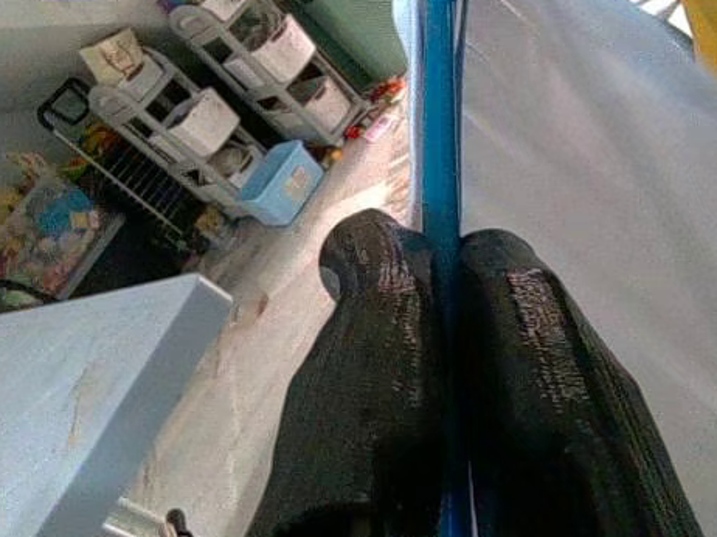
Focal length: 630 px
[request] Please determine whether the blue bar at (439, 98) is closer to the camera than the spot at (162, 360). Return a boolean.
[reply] true
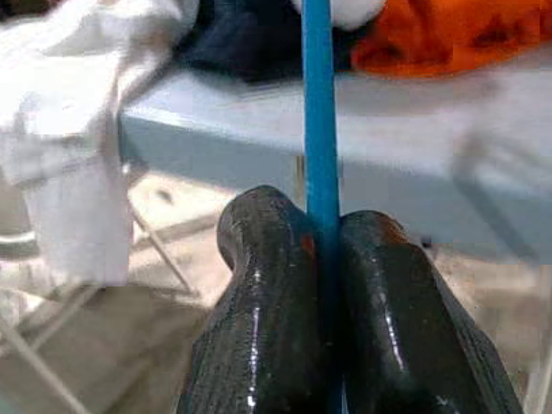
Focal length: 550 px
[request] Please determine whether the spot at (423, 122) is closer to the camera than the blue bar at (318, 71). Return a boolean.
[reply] false
